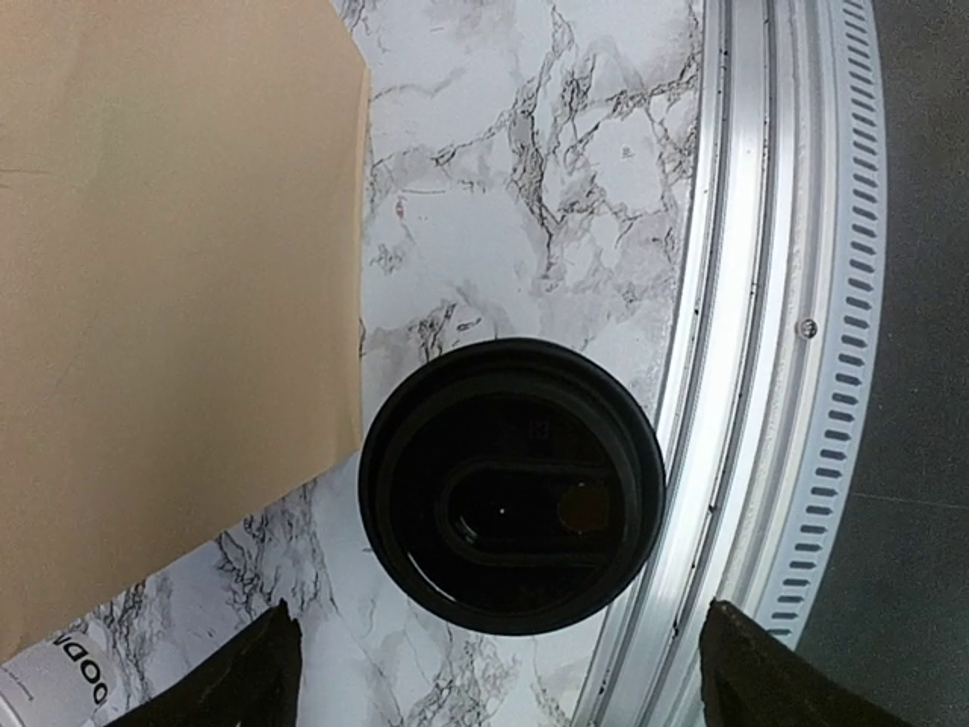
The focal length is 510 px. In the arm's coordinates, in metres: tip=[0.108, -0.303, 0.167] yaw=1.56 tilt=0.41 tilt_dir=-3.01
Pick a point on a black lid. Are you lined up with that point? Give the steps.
Black lid: at (512, 477)
Spot straight below the gripper: (507, 569)
Error right in the picture ~ 0.002 m
Error up in the picture ~ 0.026 m
Picture right, in the arm's axes = (cos(yaw), sin(yaw)) = (cos(1.56), sin(1.56)) = (0.011, 1.000)
Picture up, in the arm's axes = (-sin(yaw), cos(yaw)) = (-1.000, 0.011)
Move = error right * picture right + error up * picture up = 0.002 * (0.011, 1.000) + 0.026 * (-1.000, 0.011) = (-0.026, 0.002) m
Target = tip + move = (0.108, -0.303) + (-0.026, 0.002) = (0.082, -0.301) m
Distance to move = sqrt((-0.026)**2 + 0.002**2) = 0.026 m
Lined up (within 0.02 m)? 0.026 >= 0.02, so no
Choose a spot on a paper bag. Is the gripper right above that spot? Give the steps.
Paper bag: at (183, 135)
Spot straight below the gripper: (507, 569)
Error right in the picture ~ -0.075 m
Error up in the picture ~ 0.113 m
Picture right, in the arm's axes = (cos(yaw), sin(yaw)) = (cos(1.56), sin(1.56)) = (0.011, 1.000)
Picture up, in the arm's axes = (-sin(yaw), cos(yaw)) = (-1.000, 0.011)
Move = error right * picture right + error up * picture up = -0.075 * (0.011, 1.000) + 0.113 * (-1.000, 0.011) = (-0.114, -0.074) m
Target = tip + move = (0.108, -0.303) + (-0.114, -0.074) = (-0.006, -0.377) m
Distance to move = sqrt((-0.114)**2 + (-0.074)**2) = 0.136 m
Lined up (within 0.02 m)? 0.136 >= 0.02, so no
